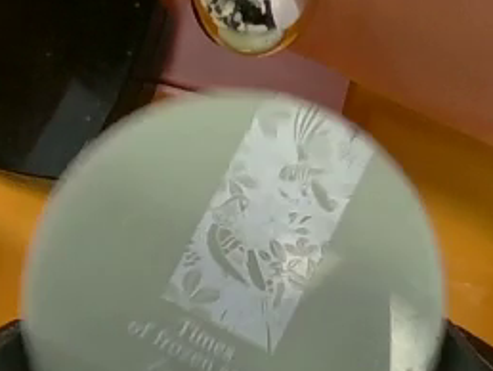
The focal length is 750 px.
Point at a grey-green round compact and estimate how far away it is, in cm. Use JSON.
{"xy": [234, 283], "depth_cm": 13.0}
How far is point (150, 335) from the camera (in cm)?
13.0
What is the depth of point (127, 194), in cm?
13.0
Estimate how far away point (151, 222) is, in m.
0.130
